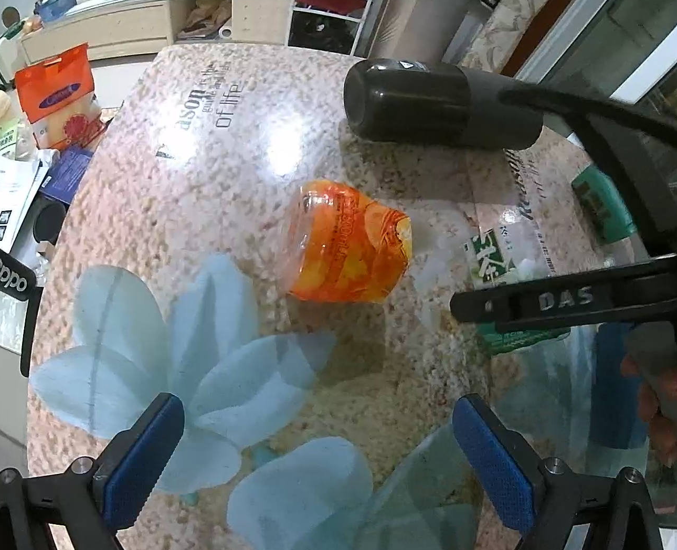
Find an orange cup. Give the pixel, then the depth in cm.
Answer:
[348, 250], 14.6 cm

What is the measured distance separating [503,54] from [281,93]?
1.312 metres

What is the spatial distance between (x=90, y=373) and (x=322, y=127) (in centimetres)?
25.2

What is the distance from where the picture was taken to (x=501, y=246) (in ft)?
0.591

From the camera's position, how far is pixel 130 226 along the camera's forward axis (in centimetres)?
18.7

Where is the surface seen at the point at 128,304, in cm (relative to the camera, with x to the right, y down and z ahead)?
(-13.1, 1.6, 17.0)

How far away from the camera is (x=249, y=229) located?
20.4 centimetres

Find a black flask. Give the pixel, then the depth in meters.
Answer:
(440, 105), 0.213 meters

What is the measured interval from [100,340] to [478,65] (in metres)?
1.526

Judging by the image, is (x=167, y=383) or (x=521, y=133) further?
(x=521, y=133)

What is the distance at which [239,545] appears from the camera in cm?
13.4

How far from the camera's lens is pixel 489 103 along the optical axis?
0.217 m

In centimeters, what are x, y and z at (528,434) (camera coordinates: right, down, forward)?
(15.1, 12.0, 19.8)

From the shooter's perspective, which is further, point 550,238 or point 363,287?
point 550,238

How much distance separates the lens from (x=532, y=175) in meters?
0.299

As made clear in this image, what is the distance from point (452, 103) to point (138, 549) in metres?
0.382

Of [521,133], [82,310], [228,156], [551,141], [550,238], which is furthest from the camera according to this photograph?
[551,141]

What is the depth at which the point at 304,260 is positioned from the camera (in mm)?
145

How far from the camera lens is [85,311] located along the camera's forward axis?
0.161 metres
